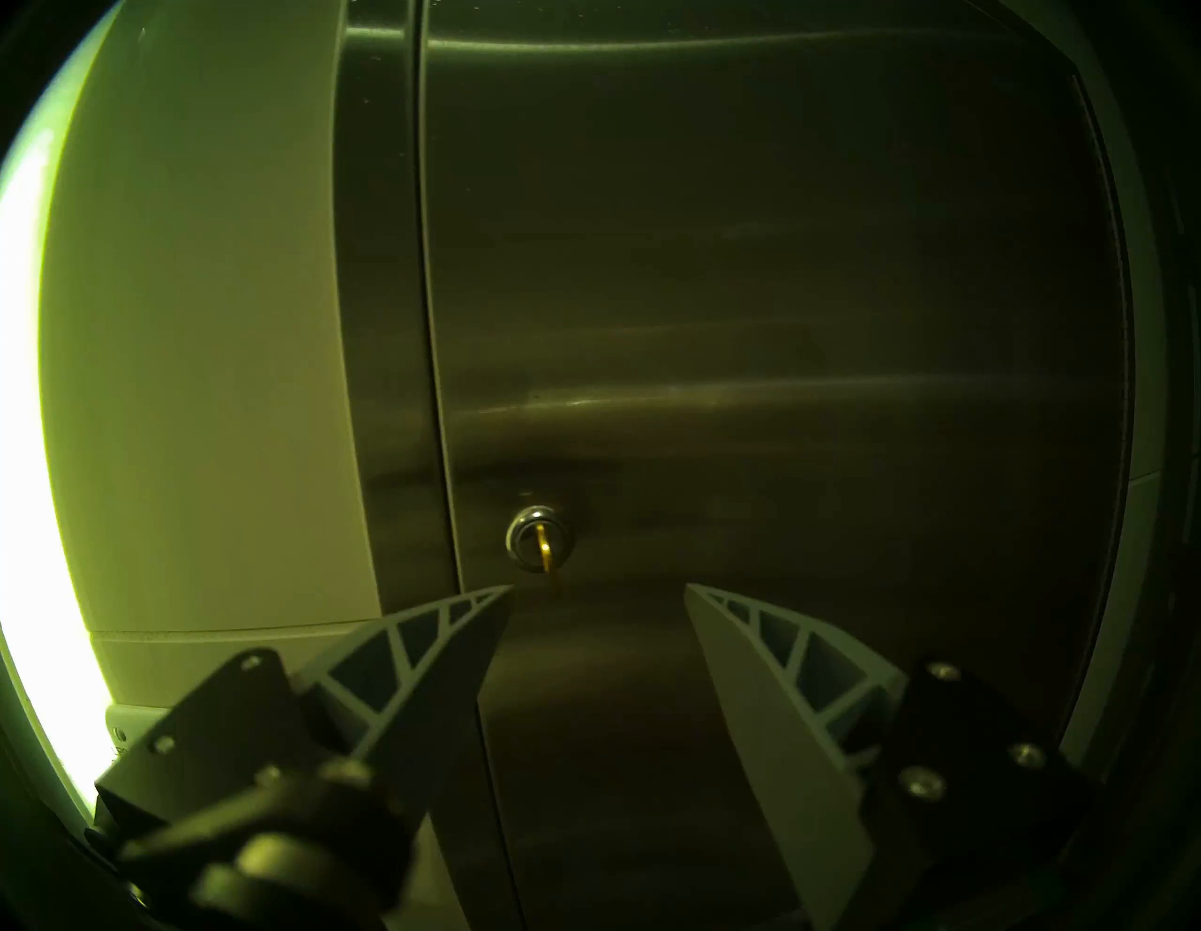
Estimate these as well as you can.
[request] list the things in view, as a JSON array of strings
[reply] ["left gripper finger", "right gripper finger", "dark gripper mounts with screws", "metal door or panel", "round lock", "gold-coloured key", "pale wall panel", "bright strip of light"]
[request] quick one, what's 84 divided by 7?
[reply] 84 divided by 7 is 12.
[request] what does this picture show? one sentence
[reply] It shows an open robot gripper facing a metal door or panel with a key sticking out of its round lock.
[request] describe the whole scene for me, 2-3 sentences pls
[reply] A two-fingered gripper is open in front of a dark, brushed-metal door or panel that has a round lock with a gold-coloured key in it. A pale wall panel runs down the left side, with a very bright strip of light at the far left edge. The image has a greenish tint and dark, rounded corners from the wide lens.
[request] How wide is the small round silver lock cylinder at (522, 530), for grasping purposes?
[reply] roughly 21 mm
